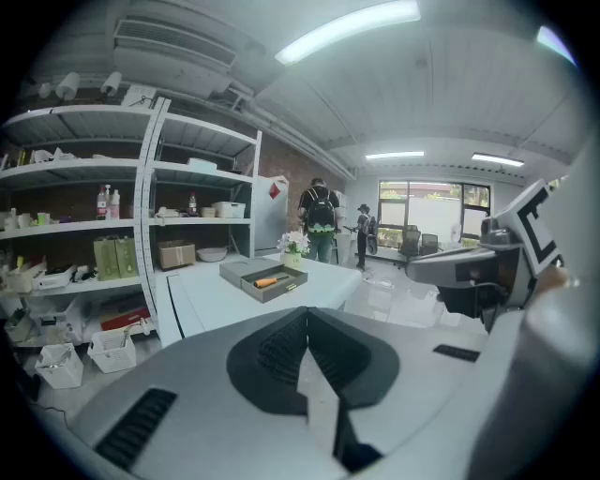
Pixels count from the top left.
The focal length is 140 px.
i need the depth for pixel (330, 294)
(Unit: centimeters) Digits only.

48.9

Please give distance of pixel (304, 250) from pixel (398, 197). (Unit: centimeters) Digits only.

476.9

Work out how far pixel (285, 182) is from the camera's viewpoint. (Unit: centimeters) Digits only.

174.0

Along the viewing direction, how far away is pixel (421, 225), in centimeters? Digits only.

365.6

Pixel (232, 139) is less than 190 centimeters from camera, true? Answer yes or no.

Yes.

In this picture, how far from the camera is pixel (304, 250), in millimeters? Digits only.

732

